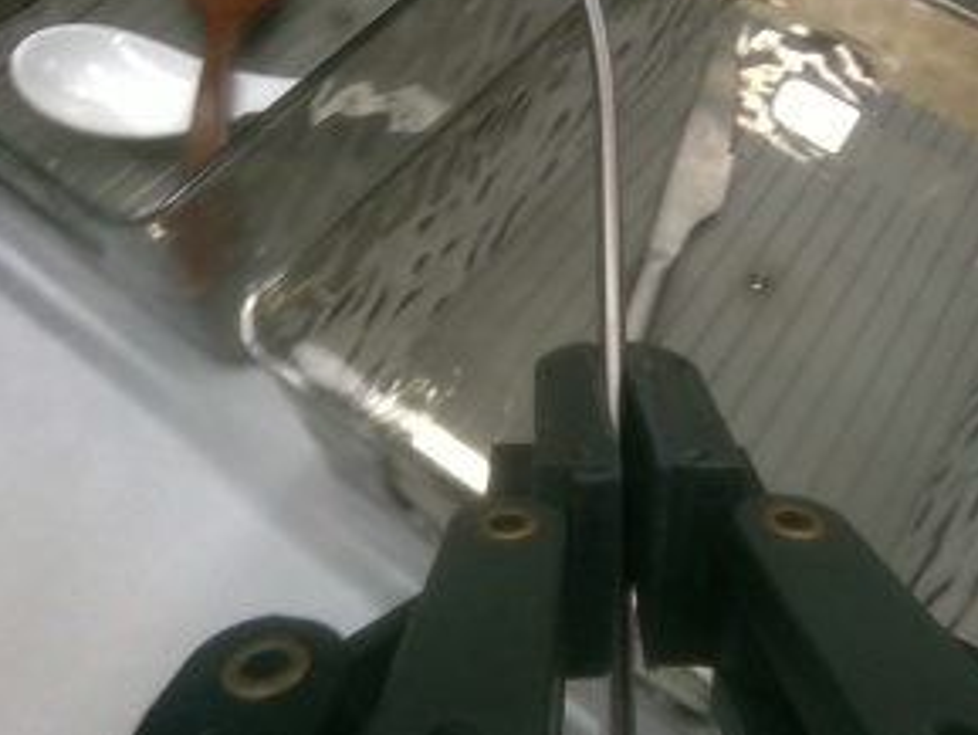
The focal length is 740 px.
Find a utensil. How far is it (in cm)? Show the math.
Pixel: (702, 174)
Edge pixels: (669, 187), (724, 204)
Size in the image = √((724 - 669)² + (204 - 187)²) = 58 px
Actual size ≈ 2.0 cm
Distance = focal length · actual size / size in the image = 740 · 2.0 / 58 = 25.5 cm
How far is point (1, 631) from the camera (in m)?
0.182
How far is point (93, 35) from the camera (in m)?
0.238
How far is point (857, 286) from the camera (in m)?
0.246
